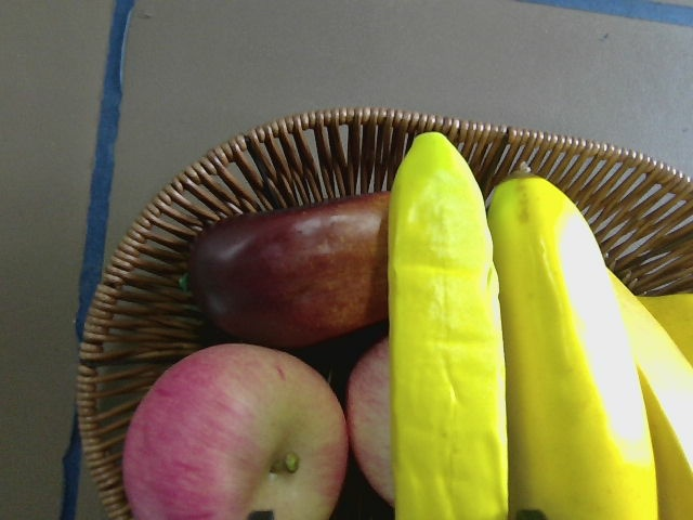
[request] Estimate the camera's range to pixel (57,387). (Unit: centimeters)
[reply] about 24.2 cm
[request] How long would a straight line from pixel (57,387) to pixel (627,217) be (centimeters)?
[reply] about 28.4 cm
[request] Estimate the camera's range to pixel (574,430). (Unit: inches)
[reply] about 5.7 in
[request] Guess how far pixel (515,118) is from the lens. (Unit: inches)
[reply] about 10.1 in
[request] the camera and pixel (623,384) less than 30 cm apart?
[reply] yes
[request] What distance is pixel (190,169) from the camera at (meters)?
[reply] about 0.201 m
